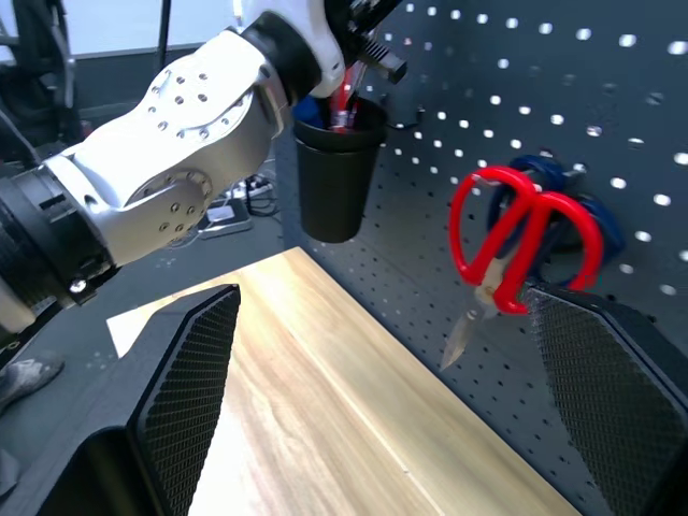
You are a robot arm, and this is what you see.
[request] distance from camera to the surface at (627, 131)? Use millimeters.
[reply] approx. 212 mm
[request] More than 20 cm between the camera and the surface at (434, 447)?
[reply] yep
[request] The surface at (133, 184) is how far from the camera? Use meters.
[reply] approx. 0.189 m
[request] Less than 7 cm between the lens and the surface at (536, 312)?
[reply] nope
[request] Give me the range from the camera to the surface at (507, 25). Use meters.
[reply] approx. 0.245 m
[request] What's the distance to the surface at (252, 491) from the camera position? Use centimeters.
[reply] approx. 36.6 cm
